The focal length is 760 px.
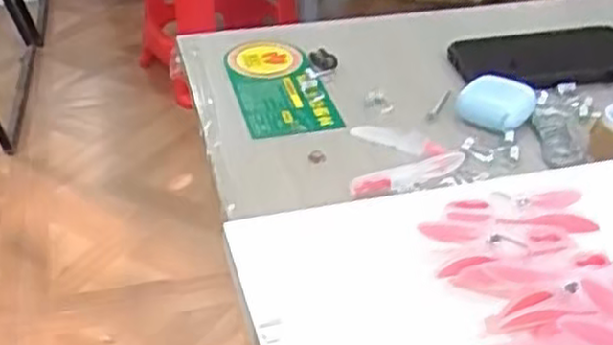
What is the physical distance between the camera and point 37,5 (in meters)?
2.495

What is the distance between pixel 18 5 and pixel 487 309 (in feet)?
7.129

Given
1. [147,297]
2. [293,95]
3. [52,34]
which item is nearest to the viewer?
[293,95]

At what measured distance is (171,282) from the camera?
142.9cm

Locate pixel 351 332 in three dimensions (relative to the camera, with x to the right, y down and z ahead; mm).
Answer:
(21, 75, 357)

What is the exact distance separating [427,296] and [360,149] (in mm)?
168

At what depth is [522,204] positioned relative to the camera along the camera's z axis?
1.392 ft

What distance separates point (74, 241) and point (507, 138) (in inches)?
44.77

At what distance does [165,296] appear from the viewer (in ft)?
4.653

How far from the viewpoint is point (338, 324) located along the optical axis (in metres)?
0.360

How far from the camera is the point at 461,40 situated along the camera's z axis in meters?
0.636

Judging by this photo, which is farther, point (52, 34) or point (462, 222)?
point (52, 34)

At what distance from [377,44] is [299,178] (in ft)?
0.588

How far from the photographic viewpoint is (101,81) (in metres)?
1.933

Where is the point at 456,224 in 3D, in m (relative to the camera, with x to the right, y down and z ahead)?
(0.079, 0.028, 0.410)

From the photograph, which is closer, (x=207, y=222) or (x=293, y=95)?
(x=293, y=95)

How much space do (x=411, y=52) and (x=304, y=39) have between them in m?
0.092

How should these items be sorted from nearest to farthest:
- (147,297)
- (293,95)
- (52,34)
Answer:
(293,95)
(147,297)
(52,34)

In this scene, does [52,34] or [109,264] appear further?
[52,34]

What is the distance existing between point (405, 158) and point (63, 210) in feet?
3.822

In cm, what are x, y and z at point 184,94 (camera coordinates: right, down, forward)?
(-31.1, -19.8, 194.3)

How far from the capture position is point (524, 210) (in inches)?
16.51

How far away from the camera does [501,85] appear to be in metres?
0.555
